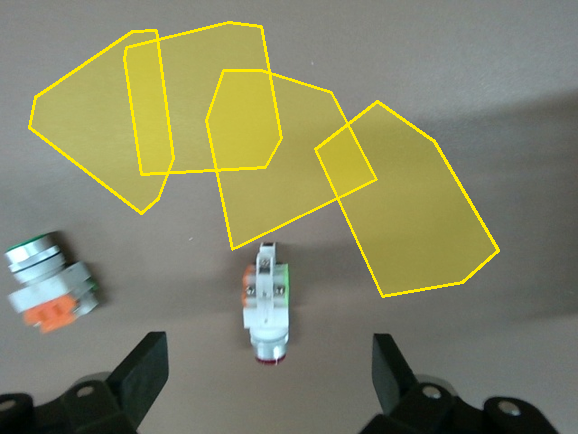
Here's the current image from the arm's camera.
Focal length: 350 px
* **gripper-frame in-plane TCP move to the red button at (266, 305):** left by 6 millimeters, up by 2 millimeters
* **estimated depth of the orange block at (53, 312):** 236 millimeters
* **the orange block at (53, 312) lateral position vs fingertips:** left by 152 millimeters
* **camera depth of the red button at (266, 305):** 228 millimeters
